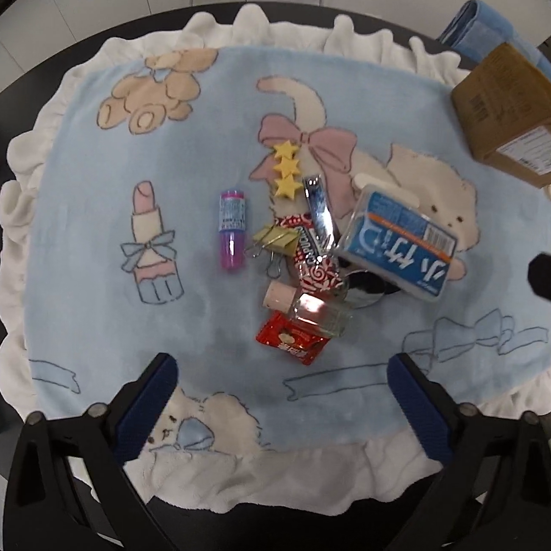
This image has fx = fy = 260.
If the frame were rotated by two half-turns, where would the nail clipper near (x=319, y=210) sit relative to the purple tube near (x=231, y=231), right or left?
Right
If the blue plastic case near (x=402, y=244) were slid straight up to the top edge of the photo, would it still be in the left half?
No
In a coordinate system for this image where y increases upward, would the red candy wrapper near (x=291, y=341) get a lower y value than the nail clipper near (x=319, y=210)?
Yes
